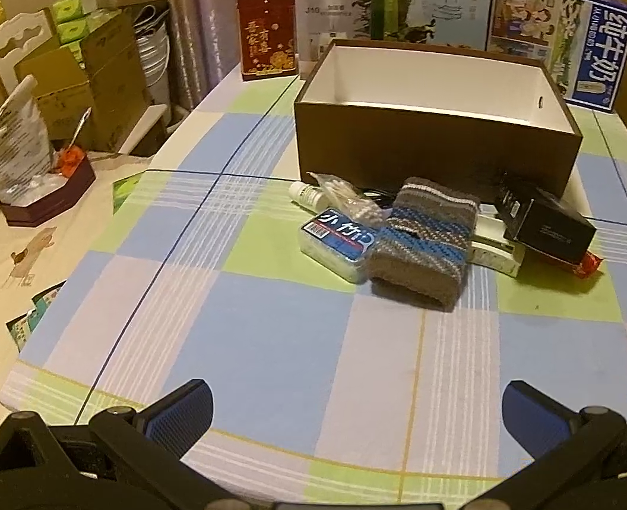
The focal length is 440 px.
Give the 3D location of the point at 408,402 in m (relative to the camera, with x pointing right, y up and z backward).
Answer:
(0.078, -0.122, -0.348)

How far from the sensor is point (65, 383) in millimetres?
373

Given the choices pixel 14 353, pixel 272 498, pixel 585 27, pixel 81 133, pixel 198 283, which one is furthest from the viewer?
pixel 81 133

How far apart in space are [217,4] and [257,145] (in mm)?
1279

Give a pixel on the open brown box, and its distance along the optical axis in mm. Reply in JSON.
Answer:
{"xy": [434, 118], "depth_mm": 461}

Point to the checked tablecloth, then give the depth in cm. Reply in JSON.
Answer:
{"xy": [274, 339], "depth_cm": 40.4}

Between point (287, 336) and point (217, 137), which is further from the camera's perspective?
point (217, 137)

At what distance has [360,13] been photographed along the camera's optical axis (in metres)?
0.69

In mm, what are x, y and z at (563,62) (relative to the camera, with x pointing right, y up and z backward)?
(453, 369, -675)

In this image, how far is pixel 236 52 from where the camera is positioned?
169.9 cm

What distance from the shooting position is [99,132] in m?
1.20

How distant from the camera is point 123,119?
1.34m

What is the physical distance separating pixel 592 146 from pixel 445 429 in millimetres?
567

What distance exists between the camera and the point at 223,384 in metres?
0.37

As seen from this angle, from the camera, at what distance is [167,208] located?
1.827 ft

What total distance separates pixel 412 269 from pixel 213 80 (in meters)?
1.65

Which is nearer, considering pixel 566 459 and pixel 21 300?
pixel 566 459

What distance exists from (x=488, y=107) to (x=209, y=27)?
1387 mm

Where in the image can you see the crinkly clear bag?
(340,191)

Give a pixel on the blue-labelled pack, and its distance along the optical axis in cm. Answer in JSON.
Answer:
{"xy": [336, 244], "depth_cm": 44.9}

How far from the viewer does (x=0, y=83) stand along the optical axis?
110.2 centimetres
